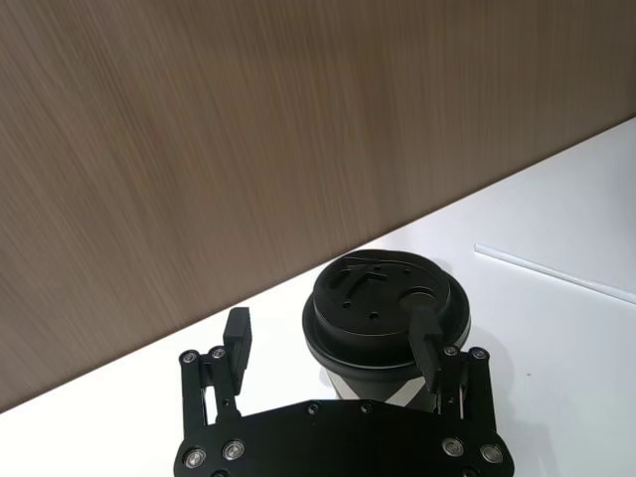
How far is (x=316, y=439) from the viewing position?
0.110 m

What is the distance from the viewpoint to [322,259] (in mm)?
403

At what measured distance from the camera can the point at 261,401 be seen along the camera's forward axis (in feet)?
0.922

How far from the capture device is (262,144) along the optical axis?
33.1cm

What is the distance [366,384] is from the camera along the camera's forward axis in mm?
180

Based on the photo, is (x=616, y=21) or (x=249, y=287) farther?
(x=616, y=21)

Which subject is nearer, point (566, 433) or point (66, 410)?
point (566, 433)

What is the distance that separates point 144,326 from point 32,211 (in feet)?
0.418

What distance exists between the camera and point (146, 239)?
1.036ft

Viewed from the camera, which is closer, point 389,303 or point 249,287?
point 389,303

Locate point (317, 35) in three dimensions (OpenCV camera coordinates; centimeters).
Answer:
(-0.2, -16.2, 31.9)

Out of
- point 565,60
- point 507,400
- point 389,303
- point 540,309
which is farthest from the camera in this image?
point 565,60

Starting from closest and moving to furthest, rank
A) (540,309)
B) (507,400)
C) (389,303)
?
1. (389,303)
2. (507,400)
3. (540,309)

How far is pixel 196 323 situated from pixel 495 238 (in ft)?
1.003

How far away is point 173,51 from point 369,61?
0.165 m

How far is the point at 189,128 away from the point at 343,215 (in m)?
0.167

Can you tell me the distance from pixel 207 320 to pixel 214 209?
0.107 metres

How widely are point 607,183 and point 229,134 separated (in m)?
0.415

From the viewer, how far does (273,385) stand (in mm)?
294

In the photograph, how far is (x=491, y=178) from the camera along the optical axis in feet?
1.552

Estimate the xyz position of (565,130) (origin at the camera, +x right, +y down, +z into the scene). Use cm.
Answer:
(31.3, -13.0, 49.4)

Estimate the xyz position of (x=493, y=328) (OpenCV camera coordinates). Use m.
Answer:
(0.137, 0.076, 0.307)

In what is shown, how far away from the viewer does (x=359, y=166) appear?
15.03 inches
